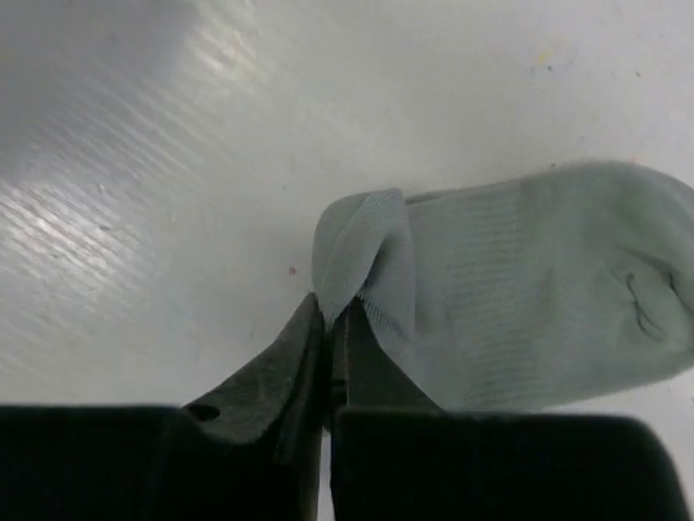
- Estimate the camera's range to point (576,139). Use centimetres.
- 18.4 cm
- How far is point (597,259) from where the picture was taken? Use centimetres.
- 18.6 cm
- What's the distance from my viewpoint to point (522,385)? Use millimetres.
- 190 mm
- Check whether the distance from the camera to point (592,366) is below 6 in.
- no
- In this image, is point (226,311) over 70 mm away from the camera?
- yes
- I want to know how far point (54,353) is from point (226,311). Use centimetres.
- 5.1 cm
